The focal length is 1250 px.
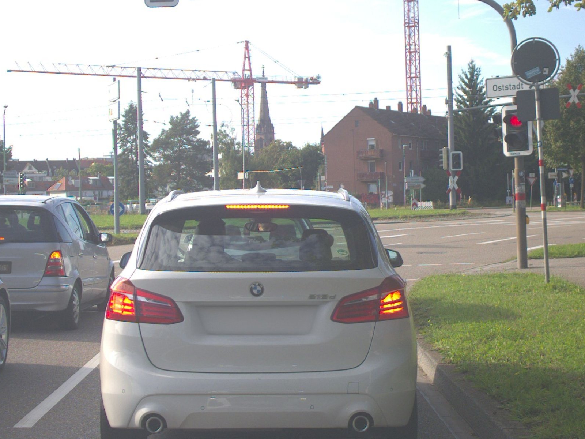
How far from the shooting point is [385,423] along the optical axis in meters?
6.47

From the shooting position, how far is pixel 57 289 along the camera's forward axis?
45.6 ft

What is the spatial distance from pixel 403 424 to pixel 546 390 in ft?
8.00

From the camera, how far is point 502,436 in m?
7.41

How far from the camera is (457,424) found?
8617 mm

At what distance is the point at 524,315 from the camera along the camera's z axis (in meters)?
13.6

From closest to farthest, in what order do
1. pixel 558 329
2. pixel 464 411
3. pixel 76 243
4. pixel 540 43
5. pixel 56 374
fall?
pixel 464 411, pixel 56 374, pixel 558 329, pixel 76 243, pixel 540 43

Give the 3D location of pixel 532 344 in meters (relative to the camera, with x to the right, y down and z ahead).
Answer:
(2.15, 1.11, 11.26)

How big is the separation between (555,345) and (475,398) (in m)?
2.59

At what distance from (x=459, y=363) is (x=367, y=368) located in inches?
154

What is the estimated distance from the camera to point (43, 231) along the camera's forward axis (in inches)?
556

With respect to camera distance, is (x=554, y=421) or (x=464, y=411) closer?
(x=554, y=421)

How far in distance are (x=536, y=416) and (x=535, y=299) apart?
8.25 m

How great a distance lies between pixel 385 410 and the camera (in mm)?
6452

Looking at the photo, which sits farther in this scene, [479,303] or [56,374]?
[479,303]

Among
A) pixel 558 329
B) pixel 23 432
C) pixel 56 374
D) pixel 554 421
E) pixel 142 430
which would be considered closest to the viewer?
pixel 142 430

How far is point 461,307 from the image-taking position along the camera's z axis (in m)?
14.8

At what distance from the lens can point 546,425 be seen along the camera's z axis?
24.6ft

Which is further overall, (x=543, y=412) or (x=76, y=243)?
(x=76, y=243)

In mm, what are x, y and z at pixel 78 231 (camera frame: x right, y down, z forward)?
(-2463, 140, 14367)

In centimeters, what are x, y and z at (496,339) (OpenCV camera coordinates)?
(188, 110, 1161)

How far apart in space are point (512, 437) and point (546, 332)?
506 cm

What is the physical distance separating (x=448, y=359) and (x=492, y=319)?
2689mm
